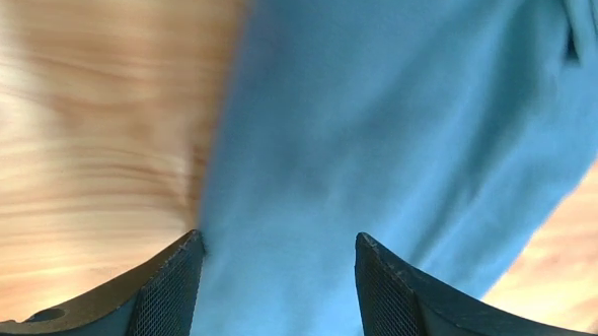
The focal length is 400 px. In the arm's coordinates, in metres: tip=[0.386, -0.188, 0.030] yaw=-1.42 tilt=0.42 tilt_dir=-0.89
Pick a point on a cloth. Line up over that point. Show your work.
Cloth: at (412, 107)
Spot straight below the gripper: (264, 215)
Error right in the picture ≈ 0.060 m
Error up in the picture ≈ 0.038 m
Picture right, in the arm's axes = (cos(yaw), sin(yaw)) = (cos(-1.42), sin(-1.42)) = (0.150, -0.989)
Picture up, in the arm's axes = (-sin(yaw), cos(yaw)) = (0.989, 0.150)
Move = error right * picture right + error up * picture up = 0.060 * (0.150, -0.989) + 0.038 * (0.989, 0.150) = (0.047, -0.054) m
New position = tip + move = (0.386, -0.188) + (0.047, -0.054) = (0.433, -0.242) m
Length of the move = sqrt(0.047^2 + (-0.054)^2) = 0.072 m
Lined up before moving (within 0.02 m)? 0.072 >= 0.02, so no
